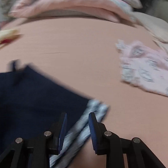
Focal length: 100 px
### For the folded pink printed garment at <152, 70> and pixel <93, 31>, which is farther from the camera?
Pixel <93, 31>

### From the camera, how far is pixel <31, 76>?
0.206 metres

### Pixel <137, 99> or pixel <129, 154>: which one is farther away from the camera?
Pixel <137, 99>

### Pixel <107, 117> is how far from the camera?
0.160 metres

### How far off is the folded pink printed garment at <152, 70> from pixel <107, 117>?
0.188 metres

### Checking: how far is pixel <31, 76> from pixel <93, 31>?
0.302 metres

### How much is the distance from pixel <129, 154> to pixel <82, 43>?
0.311 metres

